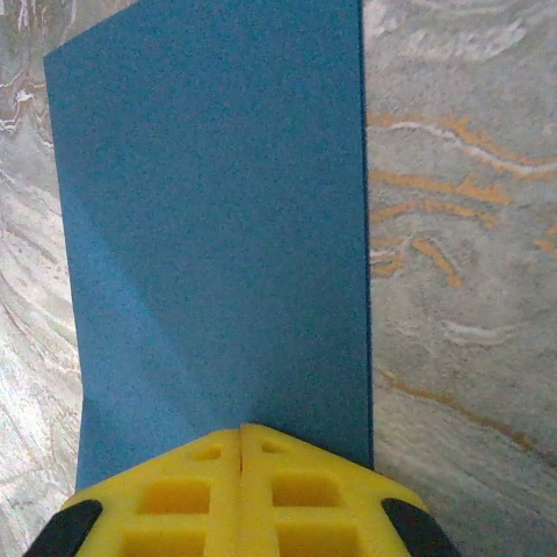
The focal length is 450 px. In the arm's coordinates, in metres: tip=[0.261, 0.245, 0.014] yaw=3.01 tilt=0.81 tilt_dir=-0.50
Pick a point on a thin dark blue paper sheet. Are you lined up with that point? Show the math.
Thin dark blue paper sheet: at (208, 118)
Going straight down, the gripper lands at: (249, 446)
Gap right in the picture ≈ -0.007 m
Gap up in the picture ≈ 0.067 m
Picture right, in the arm's axes = (cos(yaw), sin(yaw)) = (cos(3.01), sin(3.01)) = (-0.991, 0.131)
Picture up, in the arm's axes = (-sin(yaw), cos(yaw)) = (-0.131, -0.991)
Move = gap right × picture right + gap up × picture up = -0.007 × (-0.991, 0.131) + 0.067 × (-0.131, -0.991) = (-0.002, -0.067) m
Goal = tip + move = (0.261, 0.245) + (-0.002, -0.067) = (0.259, 0.178) m
Distance to move = √((-0.002)² + (-0.067)²) = 0.067 m
Lined up (within 0.02 m)? 0.067 ≥ 0.02, so no
